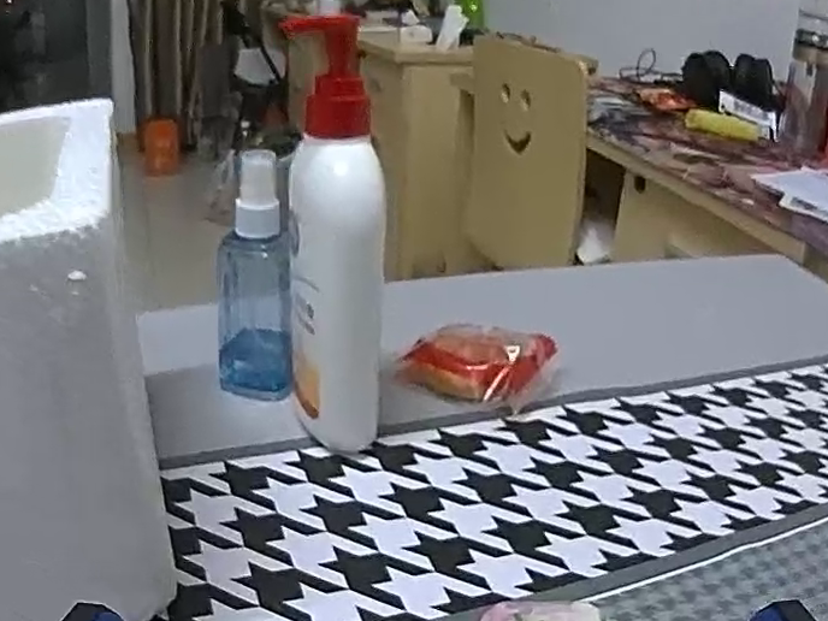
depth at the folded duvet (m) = folded duvet not found
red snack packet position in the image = (477, 361)
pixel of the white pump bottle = (336, 288)
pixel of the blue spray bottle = (256, 305)
